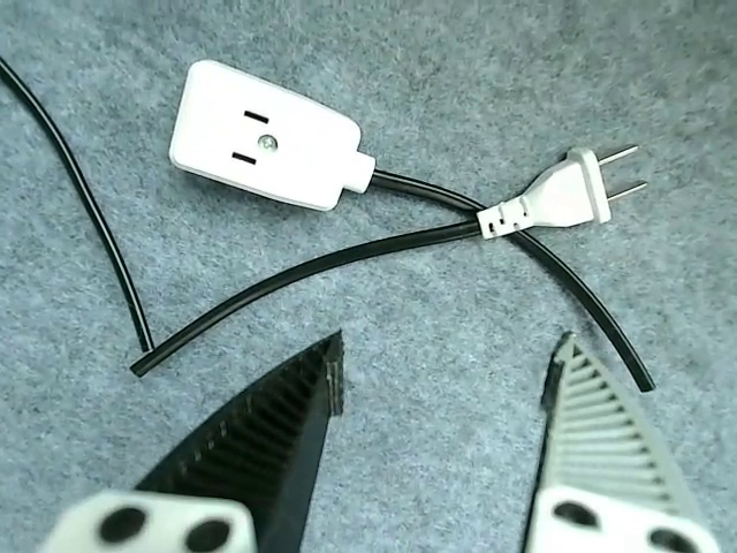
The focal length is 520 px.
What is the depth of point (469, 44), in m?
0.154
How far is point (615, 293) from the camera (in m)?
0.183
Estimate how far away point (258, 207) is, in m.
0.171
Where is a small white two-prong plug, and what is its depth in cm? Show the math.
Pixel: (569, 196)
Edges: (556, 164), (564, 226)
Apparent size = sqrt((564 - 556)**2 + (226 - 164)**2) = 63 px
Real size ~ 2.0 cm
Depth = focal length * real size / apparent size = 520 * 2.0 / 63 = 16.5 cm
